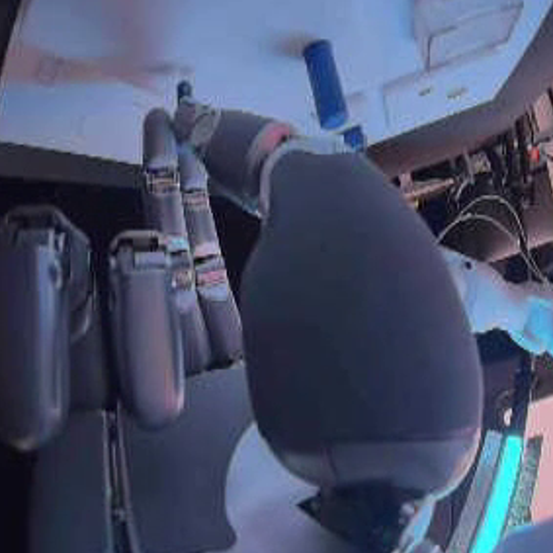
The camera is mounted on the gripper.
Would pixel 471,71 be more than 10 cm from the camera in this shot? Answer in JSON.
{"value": true}
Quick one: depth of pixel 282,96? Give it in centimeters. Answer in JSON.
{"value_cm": 17.8}
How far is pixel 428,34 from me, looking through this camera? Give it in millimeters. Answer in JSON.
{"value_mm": 110}
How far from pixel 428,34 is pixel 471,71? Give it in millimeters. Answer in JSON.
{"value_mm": 130}
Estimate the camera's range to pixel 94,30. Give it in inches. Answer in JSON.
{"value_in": 3.0}
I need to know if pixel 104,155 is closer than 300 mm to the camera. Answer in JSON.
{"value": true}
